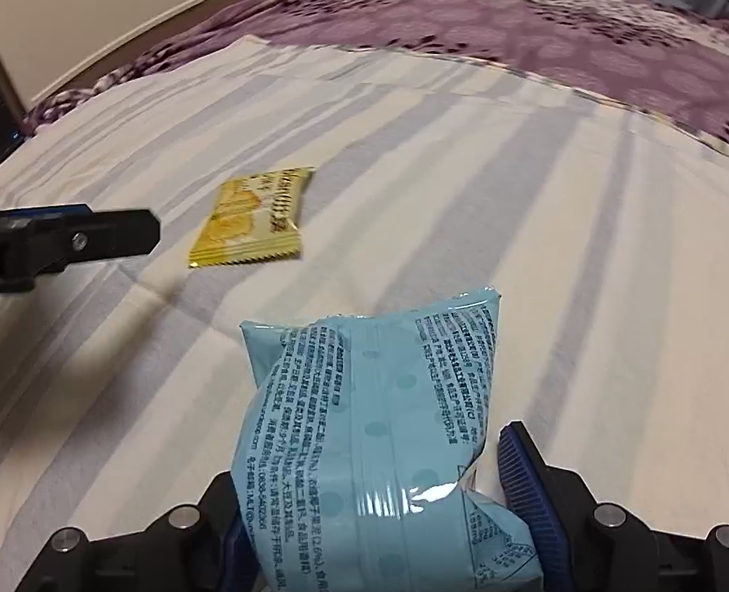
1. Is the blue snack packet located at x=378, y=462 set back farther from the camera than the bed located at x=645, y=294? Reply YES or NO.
NO
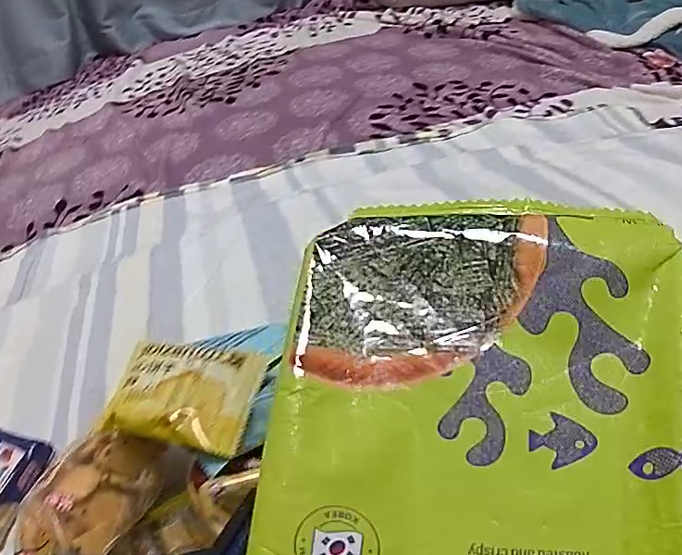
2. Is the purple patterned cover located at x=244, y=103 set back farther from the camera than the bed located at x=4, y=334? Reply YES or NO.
YES
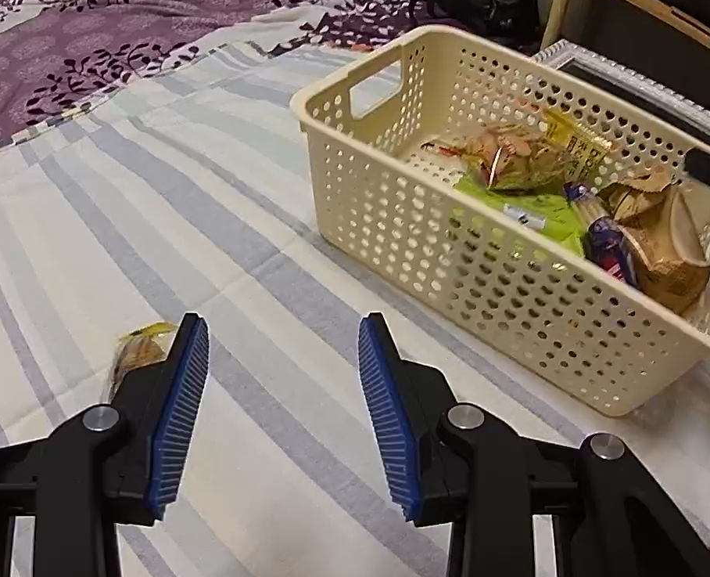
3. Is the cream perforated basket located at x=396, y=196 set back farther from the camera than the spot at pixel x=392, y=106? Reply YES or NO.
NO
